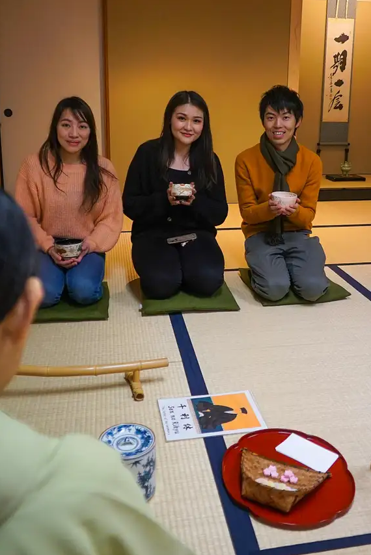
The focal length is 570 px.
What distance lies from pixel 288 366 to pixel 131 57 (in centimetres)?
359

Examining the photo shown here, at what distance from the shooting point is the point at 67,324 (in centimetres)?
255

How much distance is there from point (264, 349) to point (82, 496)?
1825 mm

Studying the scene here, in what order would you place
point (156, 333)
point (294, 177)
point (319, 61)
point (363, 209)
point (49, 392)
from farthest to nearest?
point (319, 61)
point (363, 209)
point (294, 177)
point (156, 333)
point (49, 392)

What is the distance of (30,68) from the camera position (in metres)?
4.74

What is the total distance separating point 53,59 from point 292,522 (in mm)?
4365

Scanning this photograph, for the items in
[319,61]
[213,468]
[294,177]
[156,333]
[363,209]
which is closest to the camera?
[213,468]

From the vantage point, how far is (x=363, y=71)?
6637 millimetres

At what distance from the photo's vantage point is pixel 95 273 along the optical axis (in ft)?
8.90

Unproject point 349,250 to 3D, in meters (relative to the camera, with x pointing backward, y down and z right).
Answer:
(-3.68, -0.17, 1.05)

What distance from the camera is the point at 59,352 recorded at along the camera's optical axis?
227cm

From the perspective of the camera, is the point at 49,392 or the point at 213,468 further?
the point at 49,392

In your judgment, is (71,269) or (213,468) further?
(71,269)

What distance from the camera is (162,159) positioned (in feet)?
9.21

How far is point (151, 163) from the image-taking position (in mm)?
2852

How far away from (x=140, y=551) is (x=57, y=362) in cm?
165

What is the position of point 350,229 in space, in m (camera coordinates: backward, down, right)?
(-4.20, -0.35, 1.21)

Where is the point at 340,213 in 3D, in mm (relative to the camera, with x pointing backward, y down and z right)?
(-4802, -537, 1296)

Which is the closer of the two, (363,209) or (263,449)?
(263,449)

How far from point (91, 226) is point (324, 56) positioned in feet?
15.3

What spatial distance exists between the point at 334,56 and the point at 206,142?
4349 millimetres

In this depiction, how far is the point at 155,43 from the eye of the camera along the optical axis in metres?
4.87

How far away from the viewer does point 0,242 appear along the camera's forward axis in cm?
49
